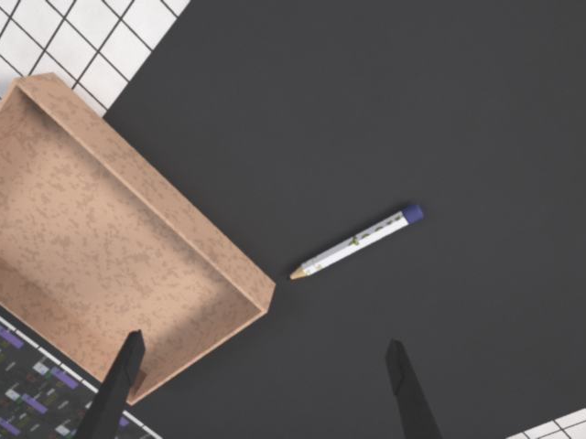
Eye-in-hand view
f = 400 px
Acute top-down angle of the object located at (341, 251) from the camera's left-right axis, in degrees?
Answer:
approx. 36°
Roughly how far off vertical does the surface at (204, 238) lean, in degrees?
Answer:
approx. 0°
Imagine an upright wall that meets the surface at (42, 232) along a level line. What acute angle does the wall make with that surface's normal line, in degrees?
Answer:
approx. 0°
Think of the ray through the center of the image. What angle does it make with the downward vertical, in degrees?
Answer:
approx. 27°
